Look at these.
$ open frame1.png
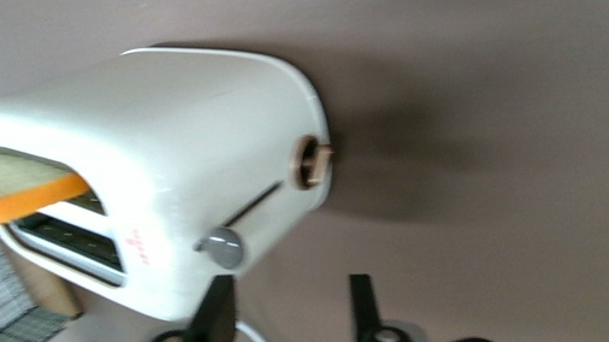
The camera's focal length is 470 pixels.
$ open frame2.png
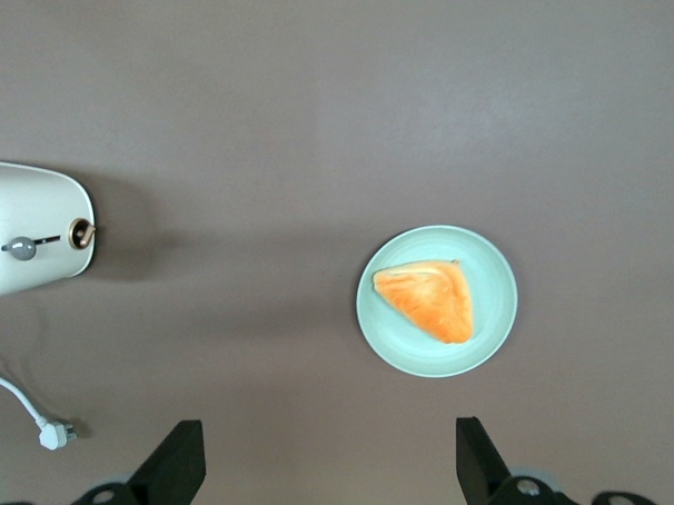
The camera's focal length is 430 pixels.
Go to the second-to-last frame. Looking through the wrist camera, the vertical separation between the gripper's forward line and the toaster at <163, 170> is 0.02 m up.
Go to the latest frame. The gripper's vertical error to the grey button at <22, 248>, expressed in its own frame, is 0.04 m up.
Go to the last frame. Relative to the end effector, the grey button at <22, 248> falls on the left.
